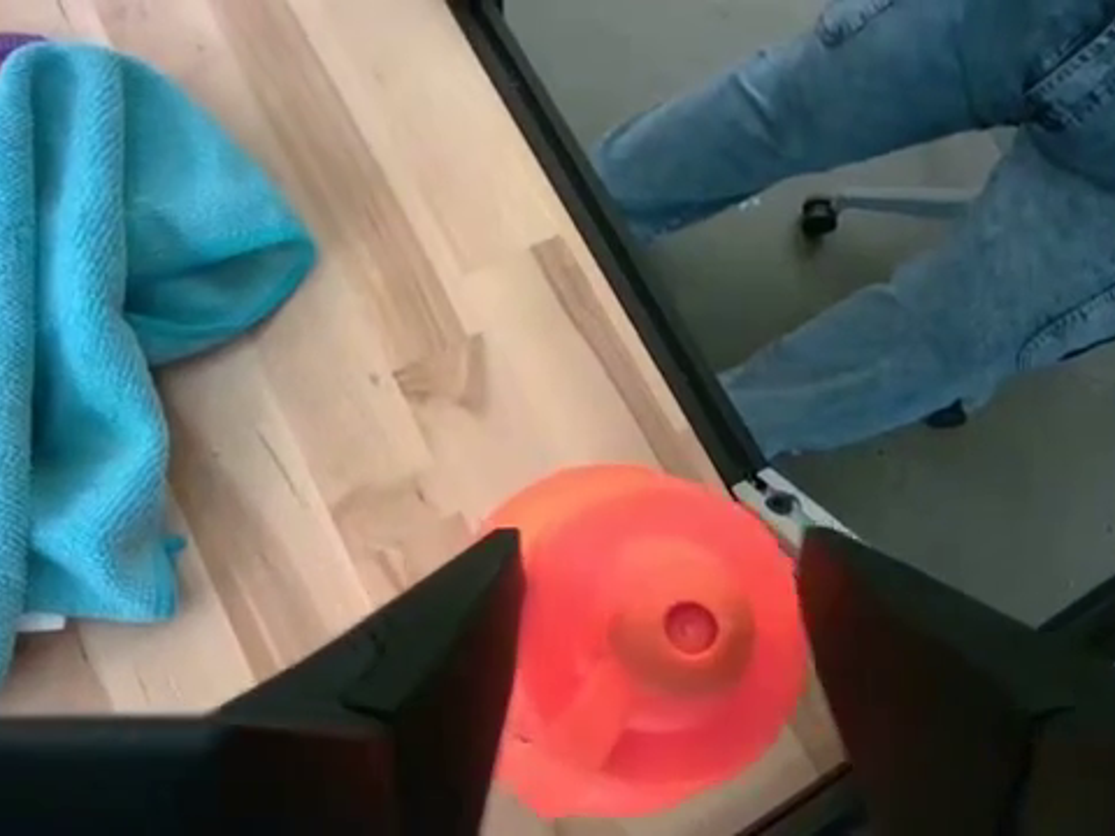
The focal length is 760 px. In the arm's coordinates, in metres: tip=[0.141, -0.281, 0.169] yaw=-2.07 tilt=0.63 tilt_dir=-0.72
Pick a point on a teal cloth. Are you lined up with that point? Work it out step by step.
Teal cloth: pixel (84, 244)
Where the gripper would land if lowered straight down: (668, 556)
Error right in the picture ≈ -0.163 m
Error up in the picture ≈ 0.114 m
Picture right, in the arm's axes = (cos(yaw), sin(yaw)) = (cos(-2.07), sin(-2.07)) = (-0.479, -0.878)
Picture up, in the arm's axes = (-sin(yaw), cos(yaw)) = (0.878, -0.479)
Move = error right × picture right + error up × picture up = -0.163 × (-0.479, -0.878) + 0.114 × (0.878, -0.479) = (0.178, 0.089) m
New position = tip + move = (0.141, -0.281) + (0.178, 0.089) = (0.319, -0.192) m
Distance to move = √(0.178² + 0.089²) = 0.199 m
Lined up (within 0.02 m)? 0.199 ≥ 0.02, so no
